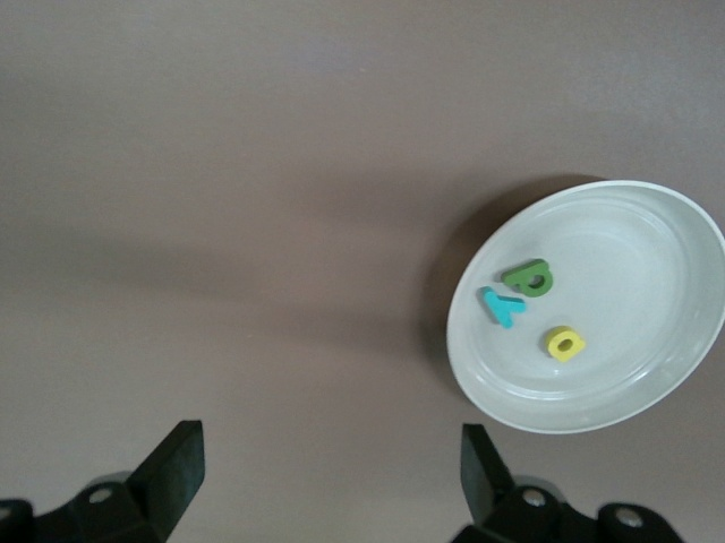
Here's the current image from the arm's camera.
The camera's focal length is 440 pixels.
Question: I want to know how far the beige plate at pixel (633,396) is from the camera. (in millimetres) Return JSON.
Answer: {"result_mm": 339}

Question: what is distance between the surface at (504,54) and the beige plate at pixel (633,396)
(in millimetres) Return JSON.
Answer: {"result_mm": 271}

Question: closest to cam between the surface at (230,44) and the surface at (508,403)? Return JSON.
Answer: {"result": "surface at (230,44)"}

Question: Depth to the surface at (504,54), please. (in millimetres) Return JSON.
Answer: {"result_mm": 257}

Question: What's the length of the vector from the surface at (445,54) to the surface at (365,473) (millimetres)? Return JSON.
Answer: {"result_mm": 331}

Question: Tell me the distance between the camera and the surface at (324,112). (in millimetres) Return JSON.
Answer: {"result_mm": 264}

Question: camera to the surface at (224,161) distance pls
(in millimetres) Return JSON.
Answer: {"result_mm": 272}

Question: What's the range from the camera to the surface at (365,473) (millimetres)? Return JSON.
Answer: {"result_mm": 380}

